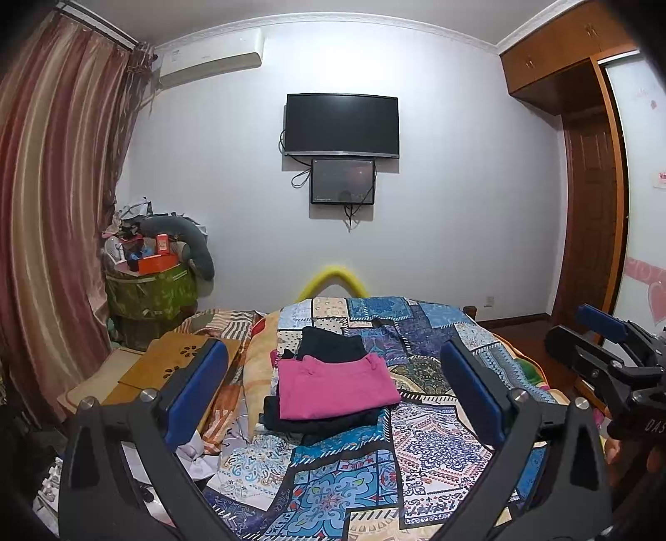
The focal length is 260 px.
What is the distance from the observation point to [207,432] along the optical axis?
48.3cm

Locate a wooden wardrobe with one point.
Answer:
(582, 175)

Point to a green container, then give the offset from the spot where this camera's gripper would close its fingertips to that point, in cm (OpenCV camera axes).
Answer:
(150, 293), offset (-110.3, 11.5, 111.7)

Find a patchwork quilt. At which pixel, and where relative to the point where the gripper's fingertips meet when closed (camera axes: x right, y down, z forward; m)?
[419, 444], offset (0.142, 0.257, 0.202)

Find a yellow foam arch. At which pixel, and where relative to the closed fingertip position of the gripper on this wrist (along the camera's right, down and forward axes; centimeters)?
(334, 278), offset (0.0, 3.2, 160.1)

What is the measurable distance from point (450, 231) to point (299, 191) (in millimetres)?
1095

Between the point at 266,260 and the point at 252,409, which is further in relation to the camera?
the point at 266,260

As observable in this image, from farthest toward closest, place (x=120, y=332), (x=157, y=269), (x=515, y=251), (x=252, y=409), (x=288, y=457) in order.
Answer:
(x=515, y=251) > (x=120, y=332) > (x=157, y=269) > (x=252, y=409) > (x=288, y=457)

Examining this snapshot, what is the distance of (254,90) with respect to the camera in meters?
1.420

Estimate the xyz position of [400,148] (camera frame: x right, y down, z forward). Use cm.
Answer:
(44.8, -80.8, 155.5)

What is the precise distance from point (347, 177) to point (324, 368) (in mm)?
1236

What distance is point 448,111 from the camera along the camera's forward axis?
1485 millimetres

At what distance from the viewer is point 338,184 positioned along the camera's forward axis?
1.531 metres

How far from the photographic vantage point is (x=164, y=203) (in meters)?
1.573

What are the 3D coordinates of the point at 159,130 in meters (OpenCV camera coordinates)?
(-1.368, -1.081, 1.436)

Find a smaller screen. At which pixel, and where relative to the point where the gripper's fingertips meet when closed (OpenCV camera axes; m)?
[343, 180], offset (0.056, -0.576, 1.395)

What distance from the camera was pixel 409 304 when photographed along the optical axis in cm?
101.6

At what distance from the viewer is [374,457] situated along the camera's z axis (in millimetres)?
313

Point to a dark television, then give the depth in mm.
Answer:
(341, 125), 1441 mm

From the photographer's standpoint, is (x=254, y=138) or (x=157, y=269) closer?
(x=157, y=269)

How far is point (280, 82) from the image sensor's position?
1414mm

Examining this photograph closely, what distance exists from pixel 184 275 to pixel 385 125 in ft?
5.431

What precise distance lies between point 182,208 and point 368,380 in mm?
1725
